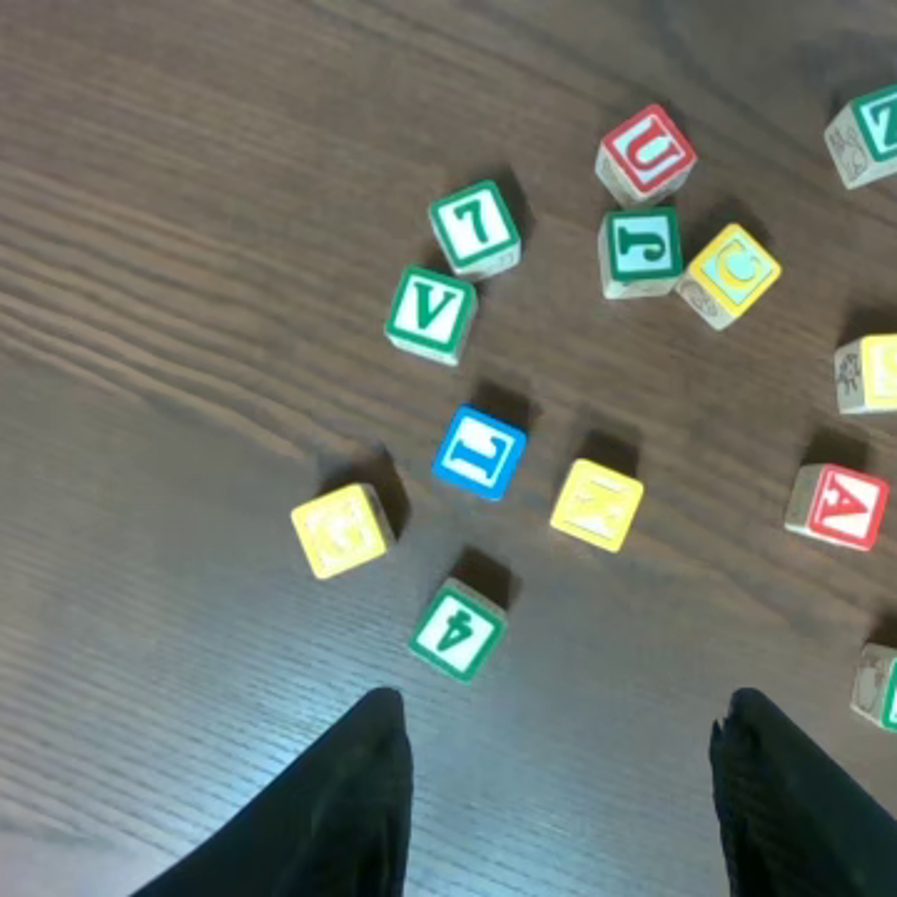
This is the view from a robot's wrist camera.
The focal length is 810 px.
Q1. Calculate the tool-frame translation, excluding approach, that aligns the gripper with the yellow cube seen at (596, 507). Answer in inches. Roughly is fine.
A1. 1 inch to the right, 4 inches down

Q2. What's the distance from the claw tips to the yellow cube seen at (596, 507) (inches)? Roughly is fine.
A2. approx. 9 inches

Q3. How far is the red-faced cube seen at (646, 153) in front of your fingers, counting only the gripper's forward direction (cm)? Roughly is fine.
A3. approx. 29 centimeters

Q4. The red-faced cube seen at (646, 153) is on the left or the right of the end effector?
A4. right

